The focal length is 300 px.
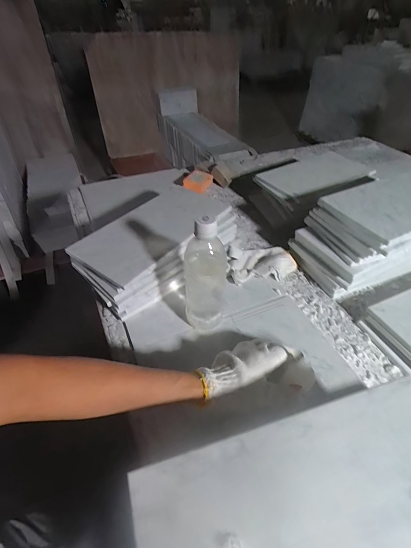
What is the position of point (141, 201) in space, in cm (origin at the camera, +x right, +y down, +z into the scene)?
(-14.1, -15.9, 66.5)

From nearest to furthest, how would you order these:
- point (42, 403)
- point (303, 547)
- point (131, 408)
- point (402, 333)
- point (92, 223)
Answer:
1. point (303, 547)
2. point (42, 403)
3. point (131, 408)
4. point (402, 333)
5. point (92, 223)

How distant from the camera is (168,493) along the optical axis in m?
0.25

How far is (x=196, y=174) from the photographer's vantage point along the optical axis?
2.916 ft

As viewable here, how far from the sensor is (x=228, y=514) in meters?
0.24

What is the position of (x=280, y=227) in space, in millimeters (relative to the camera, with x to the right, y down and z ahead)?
(184, -115, 741)

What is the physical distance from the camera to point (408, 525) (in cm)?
23.6

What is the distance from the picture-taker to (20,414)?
0.30m

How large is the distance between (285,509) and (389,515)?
83 millimetres

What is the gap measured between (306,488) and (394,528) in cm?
6.8

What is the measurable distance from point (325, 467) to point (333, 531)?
4.4 cm

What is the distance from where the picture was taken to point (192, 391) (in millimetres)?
358

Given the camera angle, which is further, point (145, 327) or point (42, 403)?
point (145, 327)

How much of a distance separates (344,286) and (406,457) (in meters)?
0.33

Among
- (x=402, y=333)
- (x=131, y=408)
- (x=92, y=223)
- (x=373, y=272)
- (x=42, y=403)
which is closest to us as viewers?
(x=42, y=403)

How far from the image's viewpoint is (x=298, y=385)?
420 millimetres

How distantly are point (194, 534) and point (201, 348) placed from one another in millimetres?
275

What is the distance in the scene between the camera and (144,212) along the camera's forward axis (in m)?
0.62

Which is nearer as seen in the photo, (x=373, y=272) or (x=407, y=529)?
(x=407, y=529)

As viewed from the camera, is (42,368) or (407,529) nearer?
(407,529)

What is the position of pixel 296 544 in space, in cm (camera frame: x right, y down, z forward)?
(6.9, 20.5, 22.8)

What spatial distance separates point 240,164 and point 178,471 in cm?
97.7

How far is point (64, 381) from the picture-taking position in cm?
32.3
